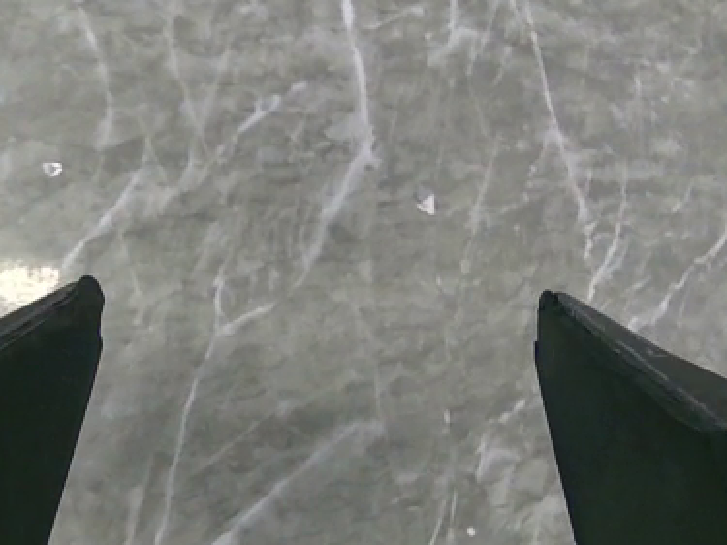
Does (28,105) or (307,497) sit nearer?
(28,105)

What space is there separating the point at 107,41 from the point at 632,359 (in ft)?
0.966

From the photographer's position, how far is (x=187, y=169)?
340 millimetres

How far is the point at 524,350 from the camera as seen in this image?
0.395 metres

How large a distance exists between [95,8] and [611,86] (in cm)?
28.1

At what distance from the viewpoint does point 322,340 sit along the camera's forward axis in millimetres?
357

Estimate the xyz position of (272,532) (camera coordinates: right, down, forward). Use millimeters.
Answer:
(-40, 114, 342)

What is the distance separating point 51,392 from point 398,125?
0.279 m

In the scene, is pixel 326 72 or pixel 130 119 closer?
pixel 130 119

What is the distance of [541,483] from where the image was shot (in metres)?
0.392

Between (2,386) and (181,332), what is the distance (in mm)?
228

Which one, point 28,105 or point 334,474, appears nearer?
point 28,105

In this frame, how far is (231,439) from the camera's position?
33.8 cm

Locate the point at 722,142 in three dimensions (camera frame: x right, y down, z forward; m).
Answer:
(0.216, -0.079, 0.456)

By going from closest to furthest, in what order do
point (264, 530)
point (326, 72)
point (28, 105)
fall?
point (28, 105) → point (264, 530) → point (326, 72)

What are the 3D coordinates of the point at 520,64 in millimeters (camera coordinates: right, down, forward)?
(86, -113, 408)

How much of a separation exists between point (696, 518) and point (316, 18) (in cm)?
32.8

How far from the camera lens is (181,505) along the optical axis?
32.9 cm

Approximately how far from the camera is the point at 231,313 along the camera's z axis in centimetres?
34.2

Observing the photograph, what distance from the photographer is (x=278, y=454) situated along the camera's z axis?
1.133 ft

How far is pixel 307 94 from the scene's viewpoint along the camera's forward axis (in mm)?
363

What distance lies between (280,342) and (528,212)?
0.492 feet

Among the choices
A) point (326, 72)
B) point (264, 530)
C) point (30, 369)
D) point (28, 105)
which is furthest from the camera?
point (326, 72)
